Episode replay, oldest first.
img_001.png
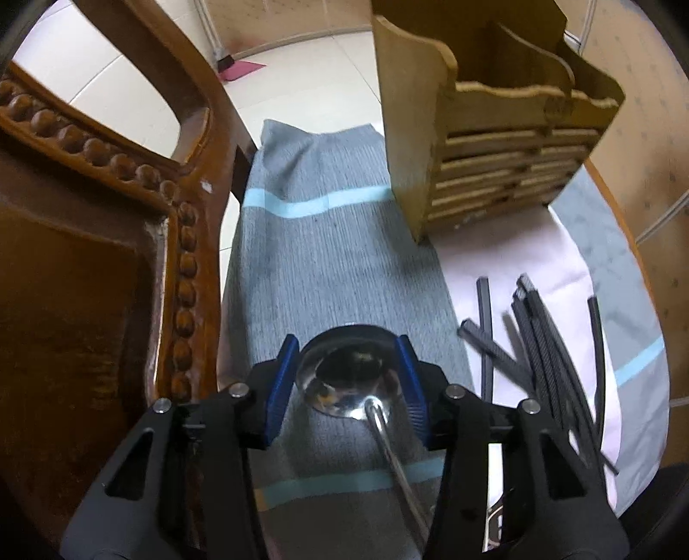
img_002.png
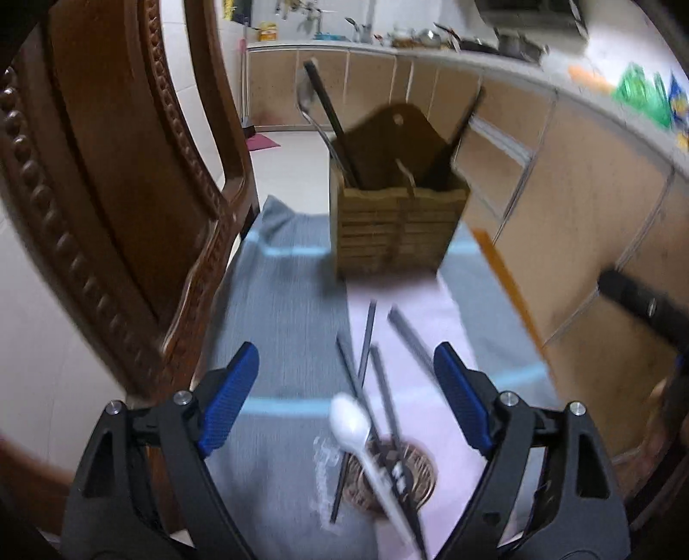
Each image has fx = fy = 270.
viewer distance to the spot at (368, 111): 186.3cm.
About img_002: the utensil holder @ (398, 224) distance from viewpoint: 27.1cm.
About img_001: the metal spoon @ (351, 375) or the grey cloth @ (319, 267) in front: The metal spoon.
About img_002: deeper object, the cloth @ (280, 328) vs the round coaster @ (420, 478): The cloth.
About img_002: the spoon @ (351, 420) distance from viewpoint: 20.5cm.
